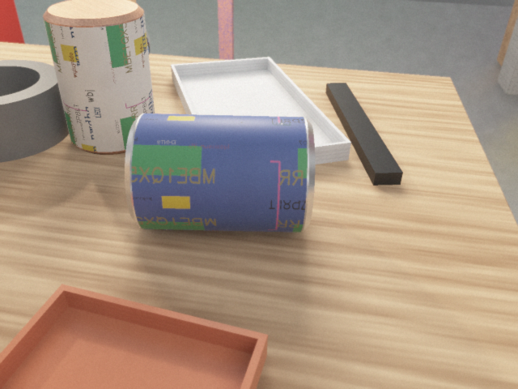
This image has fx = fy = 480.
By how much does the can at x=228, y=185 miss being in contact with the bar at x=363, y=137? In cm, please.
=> 6.0
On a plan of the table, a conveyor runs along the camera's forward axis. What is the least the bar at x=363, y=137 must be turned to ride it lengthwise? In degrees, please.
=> 6
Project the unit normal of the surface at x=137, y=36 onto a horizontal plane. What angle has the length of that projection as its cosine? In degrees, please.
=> 0
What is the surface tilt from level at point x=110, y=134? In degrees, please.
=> 90
